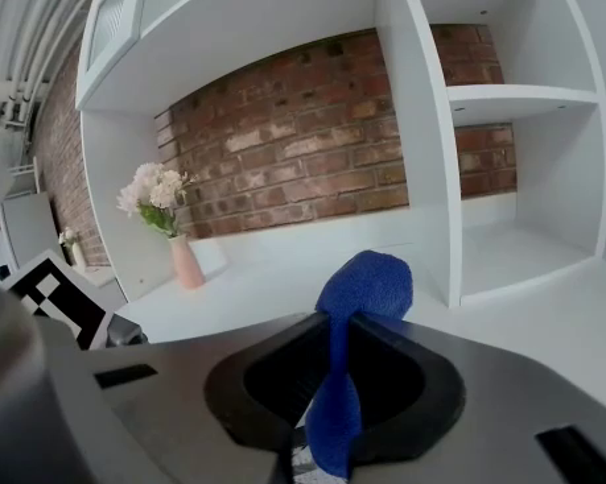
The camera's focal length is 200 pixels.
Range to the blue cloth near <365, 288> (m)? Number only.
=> 0.108
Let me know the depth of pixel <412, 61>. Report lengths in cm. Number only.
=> 15.4
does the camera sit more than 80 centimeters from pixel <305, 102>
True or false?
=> false
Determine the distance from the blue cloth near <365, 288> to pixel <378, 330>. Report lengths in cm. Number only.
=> 2.9
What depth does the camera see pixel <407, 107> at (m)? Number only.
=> 0.233
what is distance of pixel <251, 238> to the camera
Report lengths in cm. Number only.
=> 53.6
